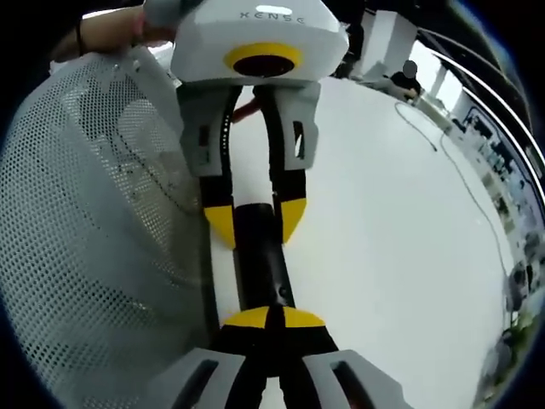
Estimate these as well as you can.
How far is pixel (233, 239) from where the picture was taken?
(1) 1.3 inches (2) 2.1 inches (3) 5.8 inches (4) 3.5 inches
3
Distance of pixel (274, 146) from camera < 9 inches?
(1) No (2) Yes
2
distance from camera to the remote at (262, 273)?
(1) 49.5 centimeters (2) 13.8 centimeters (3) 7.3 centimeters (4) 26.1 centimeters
2
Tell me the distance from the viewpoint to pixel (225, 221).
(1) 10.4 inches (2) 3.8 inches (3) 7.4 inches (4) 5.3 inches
4
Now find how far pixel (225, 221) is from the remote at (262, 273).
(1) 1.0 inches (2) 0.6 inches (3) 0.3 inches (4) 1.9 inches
4
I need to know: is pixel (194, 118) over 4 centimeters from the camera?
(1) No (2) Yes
2
